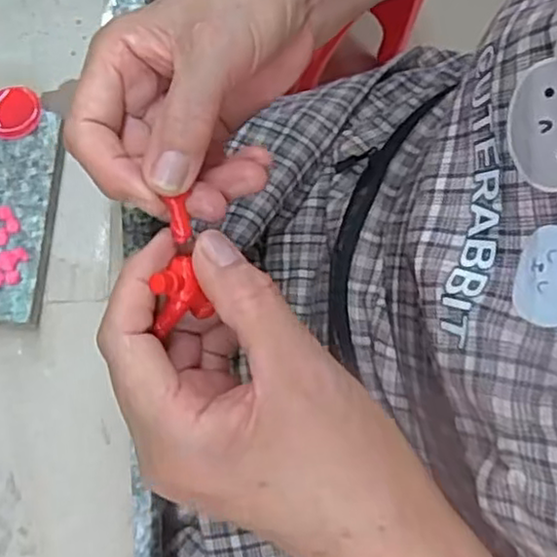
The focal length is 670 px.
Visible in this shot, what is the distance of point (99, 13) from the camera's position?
34.3 cm

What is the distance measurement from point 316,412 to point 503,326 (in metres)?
0.070

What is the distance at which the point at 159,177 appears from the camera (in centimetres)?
22.5

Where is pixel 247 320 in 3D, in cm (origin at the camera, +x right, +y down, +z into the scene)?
(-1.1, 1.3, 22.0)

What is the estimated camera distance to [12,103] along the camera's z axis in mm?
300

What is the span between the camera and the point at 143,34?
0.238 metres

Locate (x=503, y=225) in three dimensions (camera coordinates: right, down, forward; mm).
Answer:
(77, -20, 251)

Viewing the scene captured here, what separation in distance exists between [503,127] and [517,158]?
0.014m

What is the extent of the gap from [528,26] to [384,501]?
6.49 inches

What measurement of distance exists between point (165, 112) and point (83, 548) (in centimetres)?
18.5

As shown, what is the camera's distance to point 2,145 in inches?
11.79

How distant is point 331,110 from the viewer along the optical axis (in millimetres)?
453

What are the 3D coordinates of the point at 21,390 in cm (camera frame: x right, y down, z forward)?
(-11.5, 5.0, 29.6)

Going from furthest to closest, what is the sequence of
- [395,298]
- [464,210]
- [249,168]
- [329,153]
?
[329,153] > [395,298] > [464,210] > [249,168]

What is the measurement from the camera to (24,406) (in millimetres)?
295

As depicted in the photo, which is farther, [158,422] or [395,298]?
[395,298]

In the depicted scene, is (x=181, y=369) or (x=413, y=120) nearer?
(x=181, y=369)

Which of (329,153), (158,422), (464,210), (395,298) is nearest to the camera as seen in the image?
(158,422)

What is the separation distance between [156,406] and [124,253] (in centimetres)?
12.5

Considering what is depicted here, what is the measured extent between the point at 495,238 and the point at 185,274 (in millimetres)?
110

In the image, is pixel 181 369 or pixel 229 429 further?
pixel 181 369

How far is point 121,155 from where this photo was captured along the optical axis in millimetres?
231

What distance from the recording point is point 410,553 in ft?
0.735
